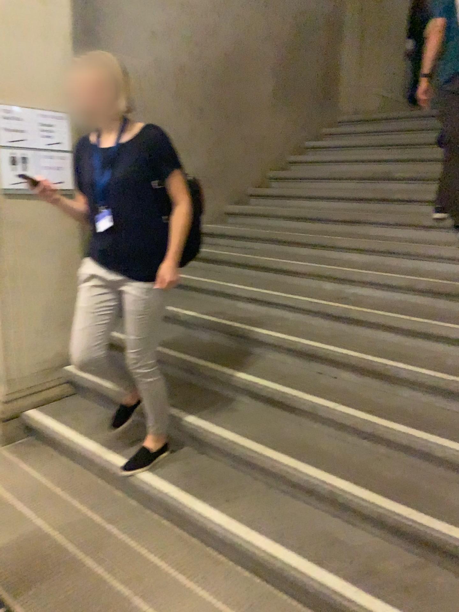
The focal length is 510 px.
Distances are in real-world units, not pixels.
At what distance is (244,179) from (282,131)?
715 mm

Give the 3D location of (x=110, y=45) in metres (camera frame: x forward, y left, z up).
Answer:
(3.45, 0.81, 1.73)

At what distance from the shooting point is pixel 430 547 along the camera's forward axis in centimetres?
185

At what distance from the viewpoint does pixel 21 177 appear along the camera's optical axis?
2.79 metres

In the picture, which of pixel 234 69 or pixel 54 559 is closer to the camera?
pixel 54 559

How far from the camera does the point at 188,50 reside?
395 cm

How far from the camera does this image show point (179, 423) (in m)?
2.64

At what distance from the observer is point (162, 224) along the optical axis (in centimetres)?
217

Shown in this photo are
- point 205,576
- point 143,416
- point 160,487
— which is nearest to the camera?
point 205,576

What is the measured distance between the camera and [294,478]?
216 cm

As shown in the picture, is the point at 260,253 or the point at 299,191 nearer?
the point at 260,253

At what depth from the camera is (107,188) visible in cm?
207

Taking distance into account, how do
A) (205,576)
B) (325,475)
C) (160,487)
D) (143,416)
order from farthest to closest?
(143,416), (160,487), (325,475), (205,576)

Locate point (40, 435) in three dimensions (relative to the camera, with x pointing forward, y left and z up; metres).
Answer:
(2.79, 1.03, -0.75)

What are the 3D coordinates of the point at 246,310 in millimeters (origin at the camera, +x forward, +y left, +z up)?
(3340, -117, -76)

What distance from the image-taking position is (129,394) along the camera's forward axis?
271 cm

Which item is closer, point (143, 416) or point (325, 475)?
point (325, 475)

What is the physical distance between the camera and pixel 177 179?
2.15 m

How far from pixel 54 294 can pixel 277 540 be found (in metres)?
1.91

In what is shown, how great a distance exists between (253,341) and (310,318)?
1.22 ft

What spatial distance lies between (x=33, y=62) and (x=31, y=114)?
268 millimetres

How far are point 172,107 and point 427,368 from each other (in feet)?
8.79

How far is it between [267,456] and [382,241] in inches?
74.0
